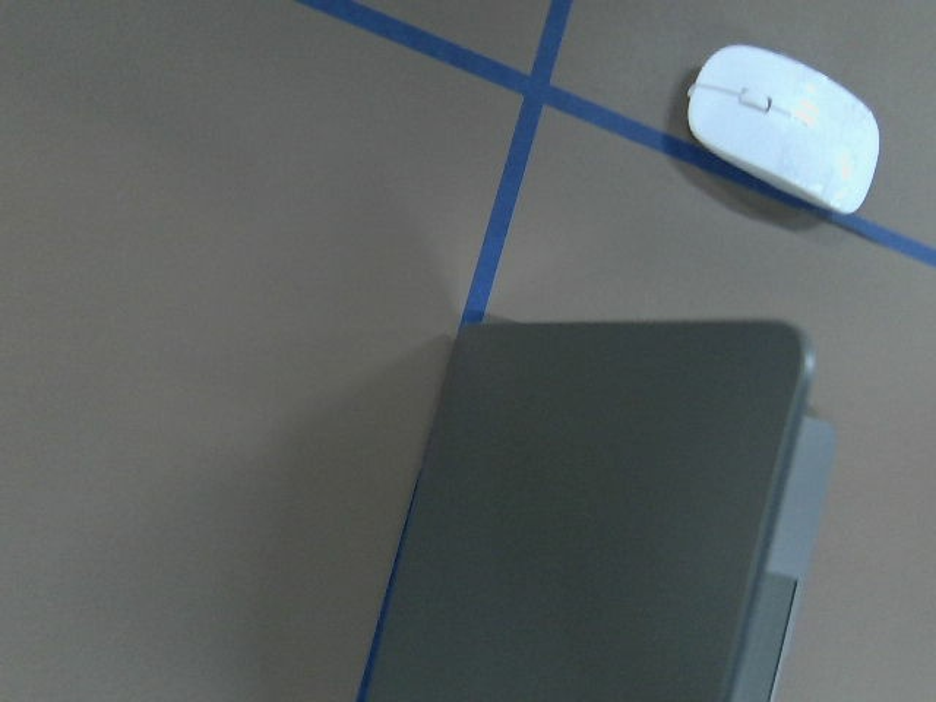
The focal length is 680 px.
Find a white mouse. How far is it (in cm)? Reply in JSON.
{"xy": [768, 113], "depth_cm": 32.4}
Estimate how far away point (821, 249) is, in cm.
36.1
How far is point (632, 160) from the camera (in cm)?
33.2
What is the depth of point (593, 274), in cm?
32.9
